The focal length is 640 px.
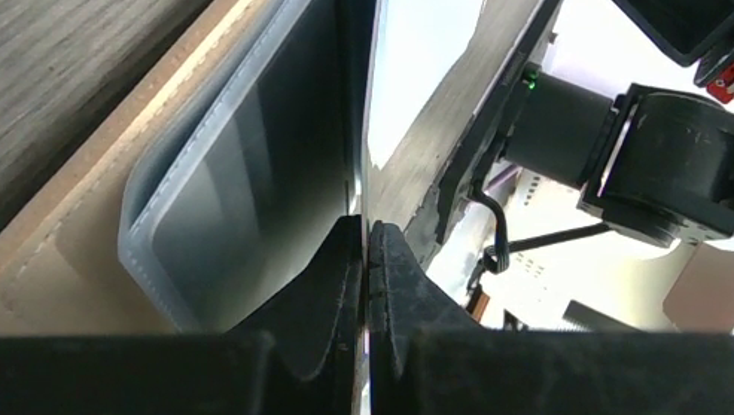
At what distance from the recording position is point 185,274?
10.2cm

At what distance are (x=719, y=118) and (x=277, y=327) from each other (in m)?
0.35

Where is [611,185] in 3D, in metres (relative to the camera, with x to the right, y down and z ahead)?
(0.143, -0.014, 0.375)

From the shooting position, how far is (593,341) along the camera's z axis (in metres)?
0.04

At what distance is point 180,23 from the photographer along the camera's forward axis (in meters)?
0.09

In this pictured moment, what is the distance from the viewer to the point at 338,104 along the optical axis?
134mm

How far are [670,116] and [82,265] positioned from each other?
35.6 centimetres

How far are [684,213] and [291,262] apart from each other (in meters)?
0.29

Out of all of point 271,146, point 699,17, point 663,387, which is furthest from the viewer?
point 699,17

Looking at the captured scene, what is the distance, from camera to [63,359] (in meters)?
0.03

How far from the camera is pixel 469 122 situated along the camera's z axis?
0.36 metres

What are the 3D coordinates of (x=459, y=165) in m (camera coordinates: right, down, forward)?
(0.051, -0.024, 0.356)

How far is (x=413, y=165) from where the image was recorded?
26.4 cm

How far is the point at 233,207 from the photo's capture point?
0.356 feet

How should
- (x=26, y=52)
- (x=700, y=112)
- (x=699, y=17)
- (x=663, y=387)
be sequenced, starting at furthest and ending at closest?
(x=700, y=112)
(x=699, y=17)
(x=26, y=52)
(x=663, y=387)

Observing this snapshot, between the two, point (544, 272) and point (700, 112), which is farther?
point (544, 272)

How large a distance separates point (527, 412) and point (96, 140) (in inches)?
2.47

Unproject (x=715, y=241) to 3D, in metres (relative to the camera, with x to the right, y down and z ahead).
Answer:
(0.202, 0.019, 0.372)

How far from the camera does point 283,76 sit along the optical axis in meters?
0.11

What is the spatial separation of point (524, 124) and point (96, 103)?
34.7 centimetres

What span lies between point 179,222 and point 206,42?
0.03 m

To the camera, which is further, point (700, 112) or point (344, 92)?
point (700, 112)

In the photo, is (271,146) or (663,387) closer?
(663,387)
